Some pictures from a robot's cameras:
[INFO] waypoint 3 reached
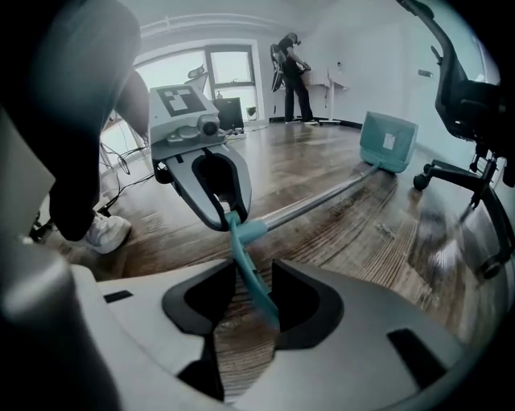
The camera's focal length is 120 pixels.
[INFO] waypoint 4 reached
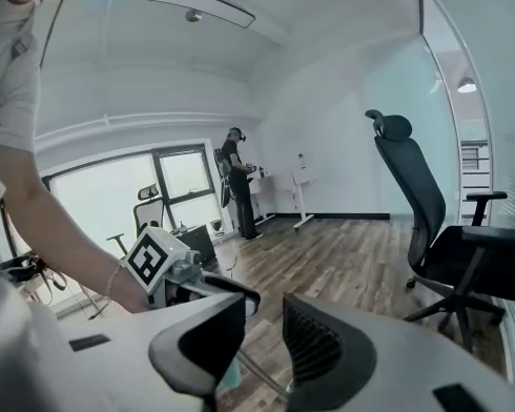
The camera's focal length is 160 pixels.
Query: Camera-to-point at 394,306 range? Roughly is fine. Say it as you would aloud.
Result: Twenty-six inches
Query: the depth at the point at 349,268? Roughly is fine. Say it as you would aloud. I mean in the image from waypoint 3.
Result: Six inches
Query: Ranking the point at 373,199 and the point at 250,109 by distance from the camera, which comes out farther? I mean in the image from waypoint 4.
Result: The point at 250,109
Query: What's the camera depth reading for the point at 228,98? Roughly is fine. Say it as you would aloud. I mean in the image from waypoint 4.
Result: One hundred eleven inches
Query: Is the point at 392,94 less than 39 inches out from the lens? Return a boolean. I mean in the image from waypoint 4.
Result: False
